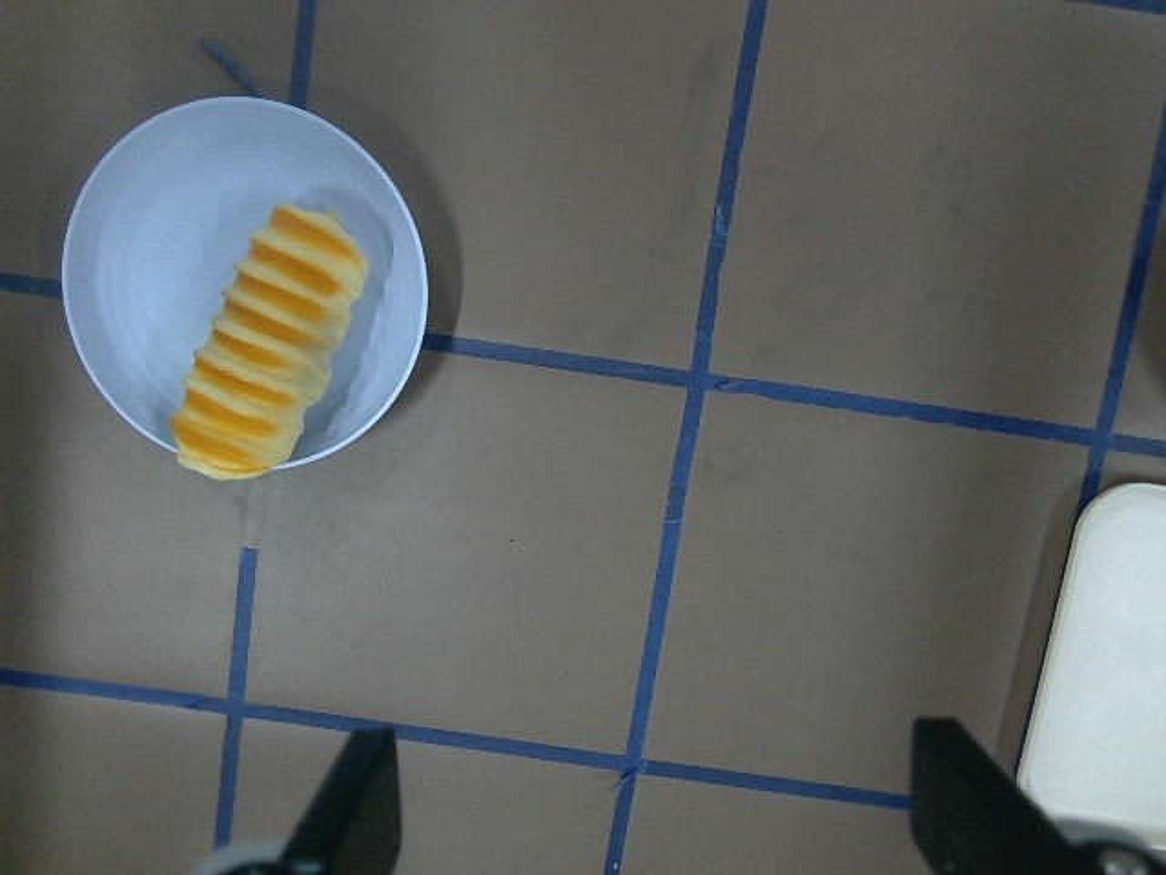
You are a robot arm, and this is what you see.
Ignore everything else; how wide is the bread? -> around 64 millimetres
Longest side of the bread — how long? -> around 152 millimetres
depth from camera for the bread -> around 437 millimetres
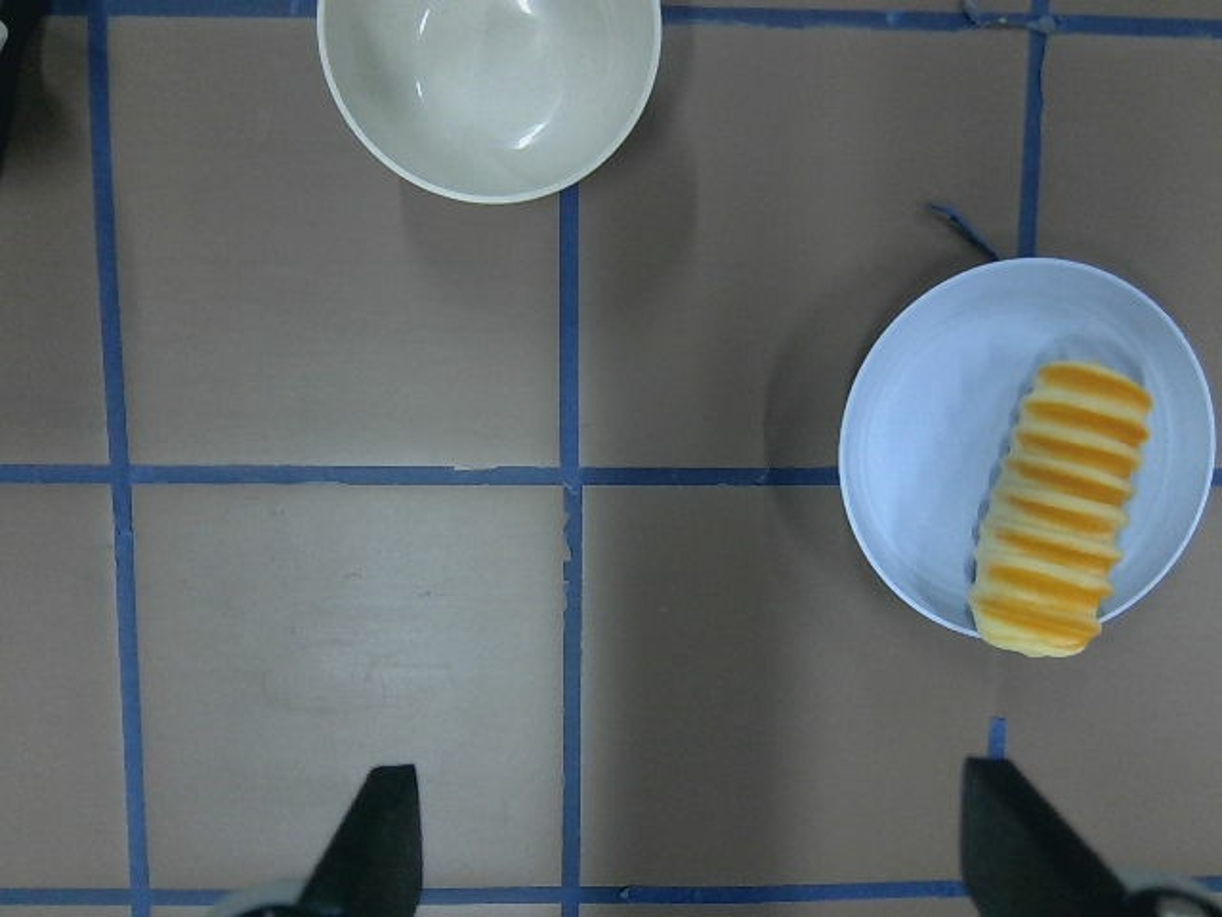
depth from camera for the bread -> around 436 millimetres
